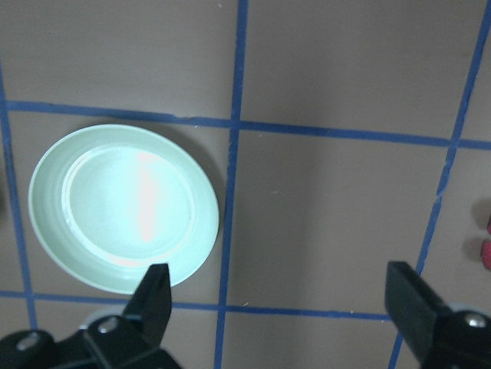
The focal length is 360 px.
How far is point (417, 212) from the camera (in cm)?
41.8
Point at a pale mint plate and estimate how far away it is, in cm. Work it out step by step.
Pixel: (121, 201)
Endpoints: (28, 209), (217, 209)
Size in the image = 217 − 28 = 189 px
Physical size ≈ 19.5 cm
Distance from the camera = focal length × physical size ÷ size in the image = 360 × 19.5 ÷ 189 = 37.1 cm
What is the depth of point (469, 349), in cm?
8.8
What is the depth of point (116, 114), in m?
0.371
